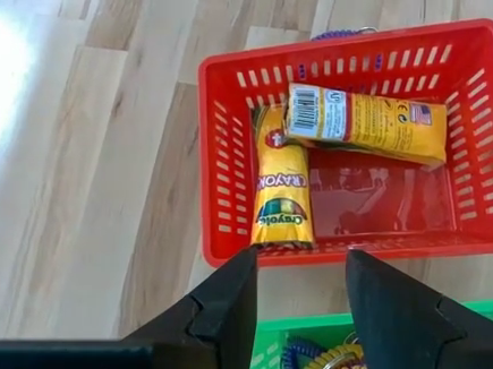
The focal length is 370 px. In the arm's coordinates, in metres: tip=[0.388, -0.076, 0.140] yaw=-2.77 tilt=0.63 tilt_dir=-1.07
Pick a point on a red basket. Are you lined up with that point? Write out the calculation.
Red basket: pixel (491, 215)
Spot straight below the gripper: (303, 291)
Error right in the image ≈ 0.094 m
Error up in the image ≈ 0.033 m
Image right, in the arm's axes = (cos(yaw), sin(yaw)) = (cos(-2.77), sin(-2.77)) = (-0.932, -0.363)
Image up, in the arm's axes = (-sin(yaw), cos(yaw)) = (0.363, -0.932)
Move = error right · image right + error up · image up = 0.094 · (-0.932, -0.363) + 0.033 · (0.363, -0.932) = (-0.076, -0.065) m
New position = tip + move = (0.388, -0.076) + (-0.076, -0.065) = (0.312, -0.141) m
Length of the move = √((-0.076)² + (-0.065)²) = 0.100 m
Lined up (within 0.02 m)? 0.100 ≥ 0.02, so no
